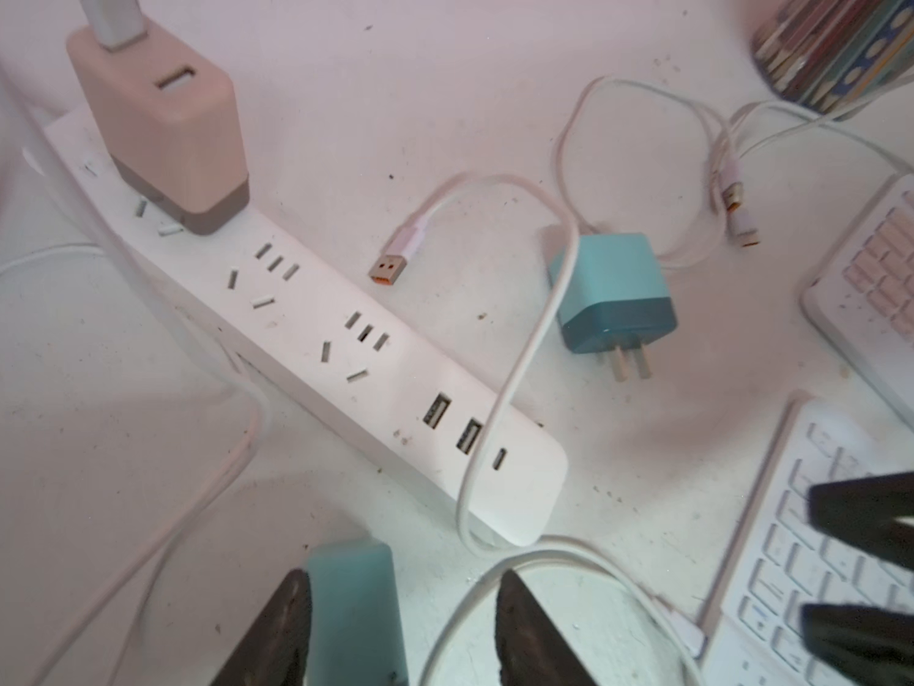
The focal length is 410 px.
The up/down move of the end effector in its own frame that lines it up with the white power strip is 3 cm up.
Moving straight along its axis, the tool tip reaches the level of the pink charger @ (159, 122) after 6 cm.
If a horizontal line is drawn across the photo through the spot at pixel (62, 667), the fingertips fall above it.
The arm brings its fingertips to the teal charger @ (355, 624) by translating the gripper 1 cm to the left, 2 cm down and 1 cm forward.
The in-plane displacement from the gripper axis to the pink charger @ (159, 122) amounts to 7 cm to the left and 9 cm up.
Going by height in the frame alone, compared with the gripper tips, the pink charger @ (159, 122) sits higher.
